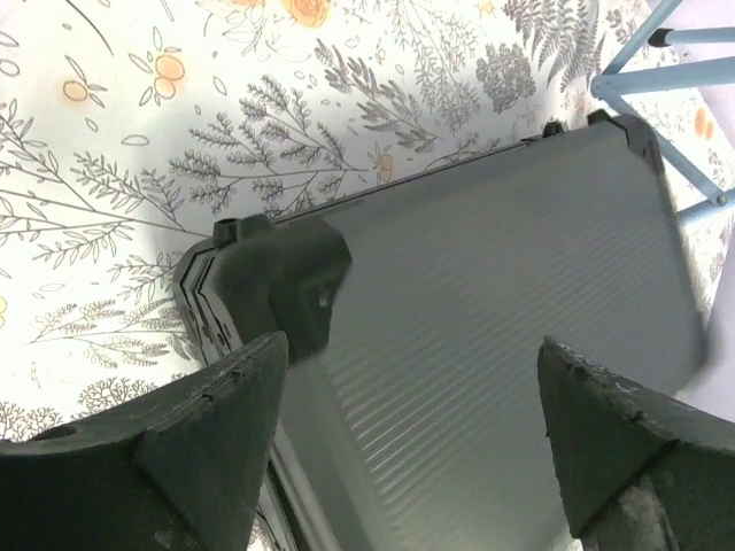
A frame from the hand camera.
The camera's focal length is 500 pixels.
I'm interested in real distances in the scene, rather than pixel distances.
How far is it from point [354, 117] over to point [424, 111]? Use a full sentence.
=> Measured point to point, point [354, 117] and point [424, 111] are 5.9 cm apart.
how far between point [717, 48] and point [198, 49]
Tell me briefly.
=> distance from point [717, 48] to point [198, 49] is roughly 58.0 cm
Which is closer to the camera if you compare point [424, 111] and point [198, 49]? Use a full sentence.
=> Weighing point [424, 111] against point [198, 49] for camera distance, the nearer is point [198, 49].
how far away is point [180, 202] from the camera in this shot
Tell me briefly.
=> The camera sees point [180, 202] at a depth of 26.0 cm.
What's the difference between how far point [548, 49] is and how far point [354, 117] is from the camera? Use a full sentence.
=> The difference in camera distance, point [548, 49] minus point [354, 117], is 10.2 cm.
